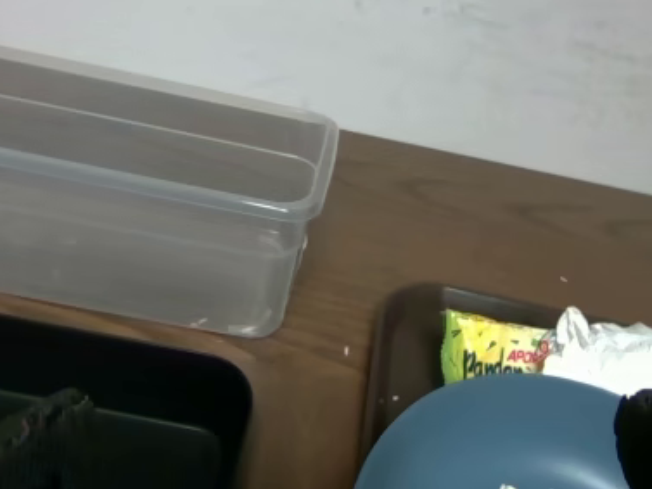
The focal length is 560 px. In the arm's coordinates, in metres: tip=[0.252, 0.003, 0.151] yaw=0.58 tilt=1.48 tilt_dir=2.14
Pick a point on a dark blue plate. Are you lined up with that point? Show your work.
Dark blue plate: pixel (504, 429)
Where the gripper would land, going straight down: below the picture
Gap right in the picture ≈ 0.107 m
Gap up in the picture ≈ 0.123 m
Picture right, in the arm's axes = (cos(yaw), sin(yaw)) = (cos(0.58), sin(0.58)) = (0.836, 0.548)
Picture up, in the arm's axes = (-sin(yaw), cos(yaw)) = (-0.548, 0.836)
Move = gap right × picture right + gap up × picture up = 0.107 × (0.836, 0.548) + 0.123 × (-0.548, 0.836) = (0.022, 0.161) m
Goal = tip + move = (0.252, 0.003) + (0.022, 0.161) = (0.274, 0.164) m
Distance to move = √(0.022² + 0.161²) = 0.162 m
Lined up (within 0.02 m)? 0.162 ≥ 0.02, so no
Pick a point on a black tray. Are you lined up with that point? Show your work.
Black tray: pixel (170, 394)
Where the gripper would land, going straight down: below the picture
Gap right in the picture ≈ -0.059 m
Gap up in the picture ≈ 0.121 m
Picture right, in the arm's axes = (cos(yaw), sin(yaw)) = (cos(0.58), sin(0.58)) = (0.836, 0.548)
Picture up, in the arm's axes = (-sin(yaw), cos(yaw)) = (-0.548, 0.836)
Move = gap right × picture right + gap up × picture up = -0.059 × (0.836, 0.548) + 0.121 × (-0.548, 0.836) = (-0.116, 0.069) m
Goal = tip + move = (0.252, 0.003) + (-0.116, 0.069) = (0.136, 0.072) m
Distance to move = √((-0.116)² + 0.069²) = 0.135 m
Lined up (within 0.02 m)? 0.135 ≥ 0.02, so no
